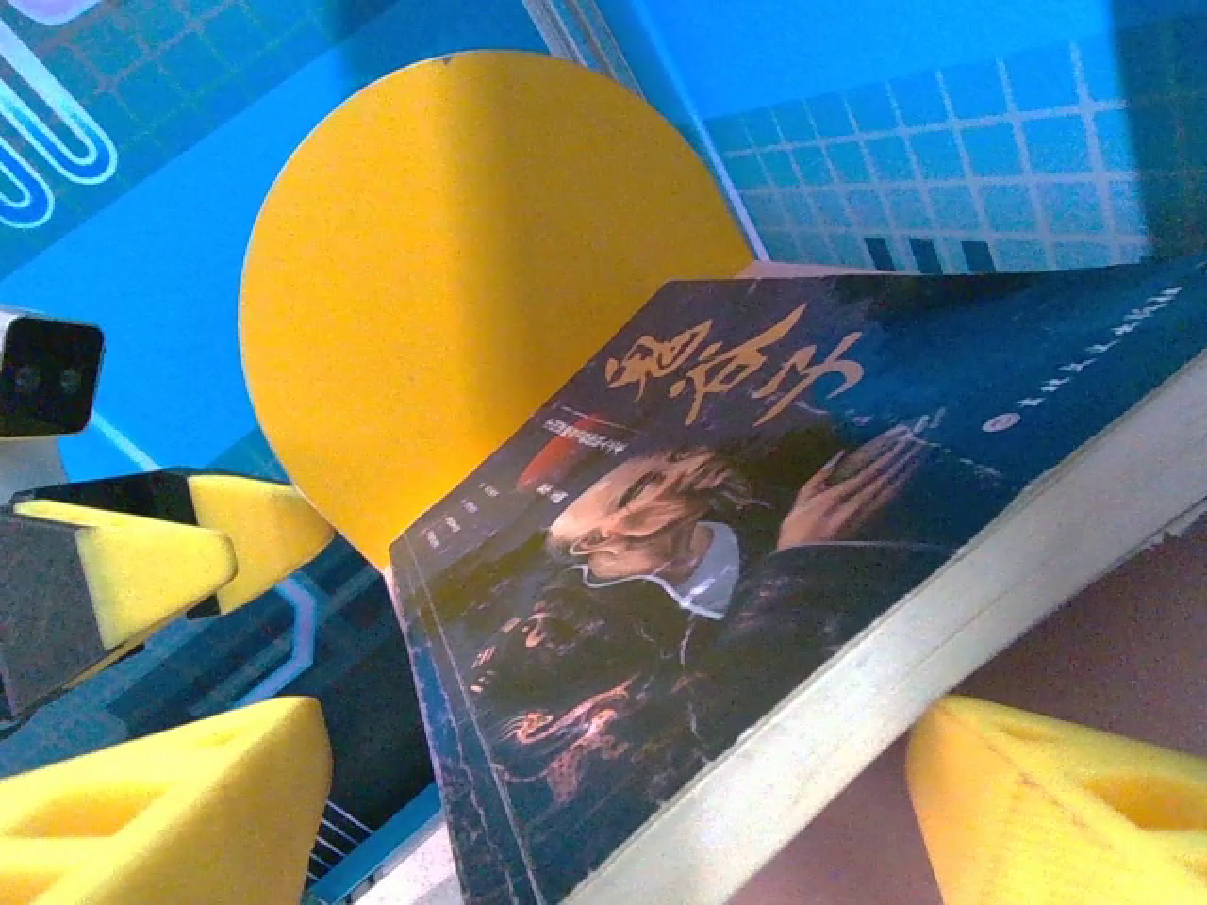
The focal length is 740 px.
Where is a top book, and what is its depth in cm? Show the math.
Pixel: (806, 494)
Edges: (443, 803), (1079, 272)
Span in the image = √((1079 - 443)² + (803 - 272)²) = 829 px
True span ≈ 13.9 cm
Distance from the camera = focal length × true span / span in the image = 740 × 13.9 / 829 = 12.4 cm
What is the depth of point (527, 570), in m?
0.157
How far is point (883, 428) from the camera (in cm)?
12.2
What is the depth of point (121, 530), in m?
0.208
